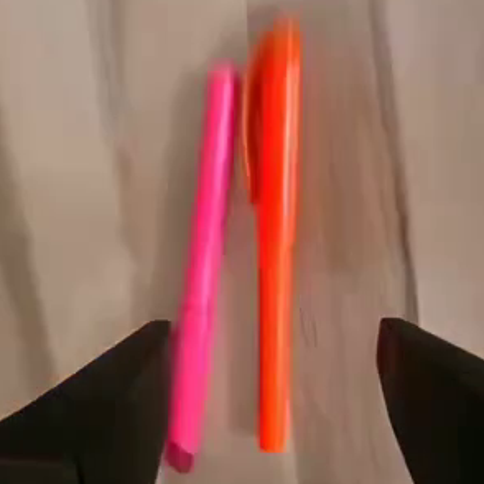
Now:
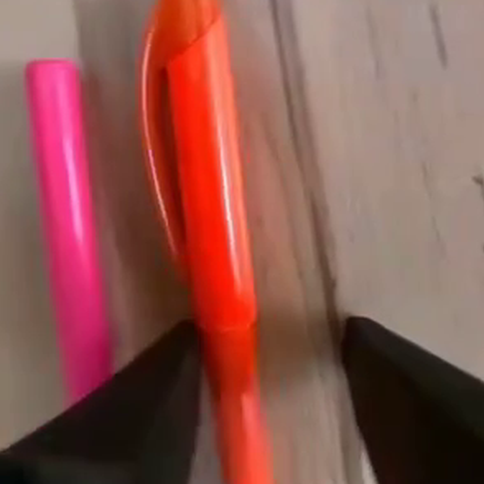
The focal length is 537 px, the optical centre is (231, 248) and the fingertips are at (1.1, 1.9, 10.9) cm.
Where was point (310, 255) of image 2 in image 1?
[390, 199]
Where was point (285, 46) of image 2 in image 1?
[382, 71]
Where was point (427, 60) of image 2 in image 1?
[474, 79]
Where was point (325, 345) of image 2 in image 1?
[395, 250]
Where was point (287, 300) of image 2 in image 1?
[372, 223]
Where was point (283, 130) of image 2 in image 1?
[378, 121]
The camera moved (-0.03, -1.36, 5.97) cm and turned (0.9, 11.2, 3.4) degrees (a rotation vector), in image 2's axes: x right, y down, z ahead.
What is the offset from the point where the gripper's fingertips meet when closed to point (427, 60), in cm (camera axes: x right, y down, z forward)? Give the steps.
Same point in image 1: (474, 79)
Lens distortion: small
Corrected for the turn = (474, 79) rotated by (-0.9, -11.2, -3.4) degrees = (346, 88)
Parallax in x = 346 - 427 = -81 px
Pixels from centre = 346 - 231 = 115 px
Depth = (focal length * move right - pixels from centre * move ahead) / parallax = (537 * (-0.03) - 115 * 5.97) / (-81) = (-16.11 - 686.55) / (-81) = -702.66 / (-81) = 8.7 cm
Right of the camera = (x - centre x) * depth / focal length = (427 - 231) * 8.7 / 537 = 3.2 cm
Down from the camera = (y - centre y) * depth / focal length = (60 - 248) * 8.7 / 537 = -3.0 cm
Offset = (right, down, depth) - fingertips = (3.2, -3.0, 8.7) - (1.1, 1.9, 10.9) = (2.1, -4.9, -2.2) cm
Between the fingers? no
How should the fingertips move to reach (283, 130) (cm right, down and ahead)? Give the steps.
Same point in image 1: (378, 121)
Lens distortion: small
Corrected for the turn = (378, 121) rotated by (-0.9, -11.2, -3.4) degrees = (262, 129)
Parallax in x = 262 - 283 = -21 px
Pixels from centre = 262 - 231 = 31 px
Depth = (focal length * move right - pixels from centre * move ahead) / parallax = (537 * (-0.03) - 31 * 5.97) / (-21) = (-16.11 - 185.07) / (-21) = -201.18 / (-21) = 9.6 cm
Right of the camera = (x - centre x) * depth / focal length = (283 - 231) * 9.6 / 537 = 0.9 cm
Down from the camera = (y - centre y) * depth / focal length = (130 - 248) * 9.6 / 537 = -2.1 cm
Offset = (right, down, depth) - fingertips = (0.9, -2.1, 9.6) - (1.1, 1.9, 10.9) = (-0.2, -4.0, -1.3) cm
Between the fingers? no
